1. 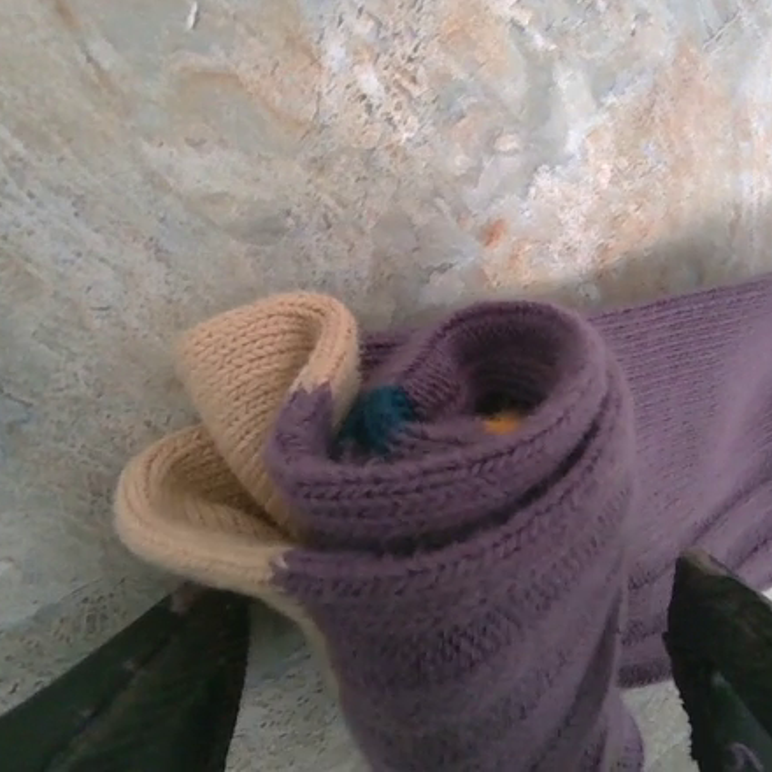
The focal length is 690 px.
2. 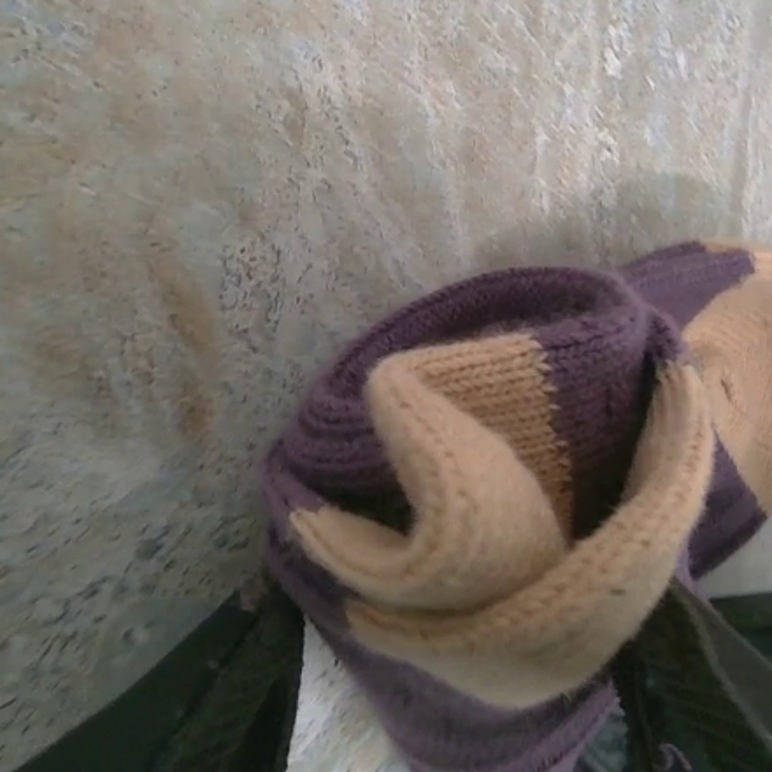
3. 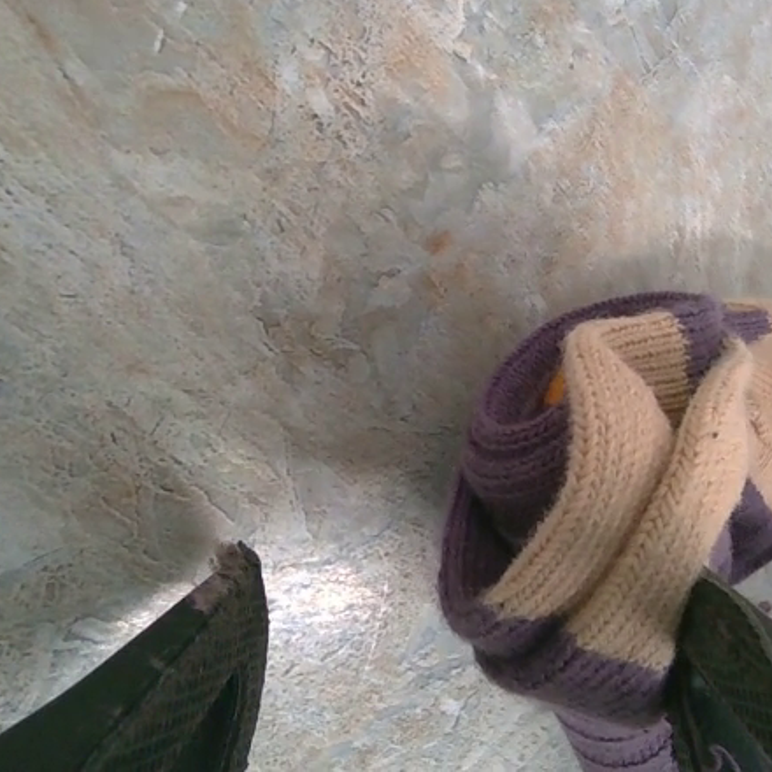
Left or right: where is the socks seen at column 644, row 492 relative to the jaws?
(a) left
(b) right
b
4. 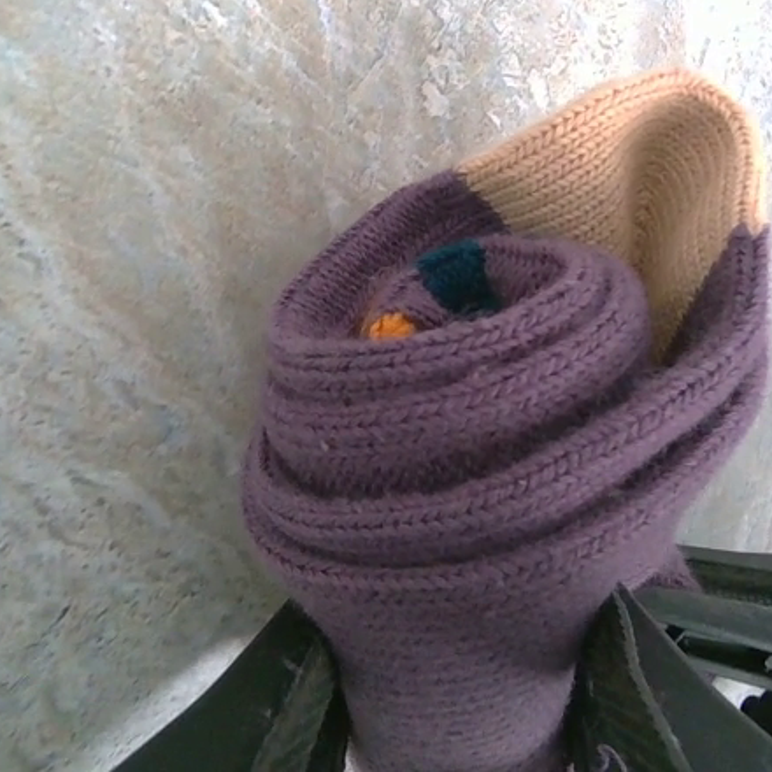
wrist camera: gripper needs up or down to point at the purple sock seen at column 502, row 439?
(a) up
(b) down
a
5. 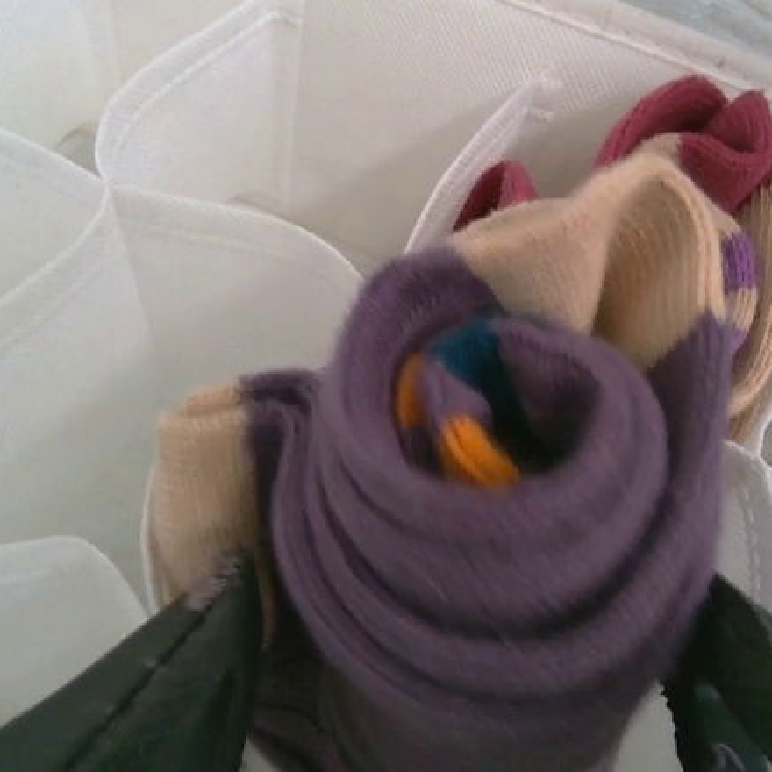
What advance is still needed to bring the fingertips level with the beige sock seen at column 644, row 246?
13 millimetres
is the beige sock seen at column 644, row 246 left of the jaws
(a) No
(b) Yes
a
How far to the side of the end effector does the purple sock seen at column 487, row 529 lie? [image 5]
right: 2 millimetres
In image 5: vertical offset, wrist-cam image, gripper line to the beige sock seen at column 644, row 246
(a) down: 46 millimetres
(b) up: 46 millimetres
b
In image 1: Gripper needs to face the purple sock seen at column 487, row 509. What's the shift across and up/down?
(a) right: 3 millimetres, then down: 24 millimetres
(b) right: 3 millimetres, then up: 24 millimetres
b
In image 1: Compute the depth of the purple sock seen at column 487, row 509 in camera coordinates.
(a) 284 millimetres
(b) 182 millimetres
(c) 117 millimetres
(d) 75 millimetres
d
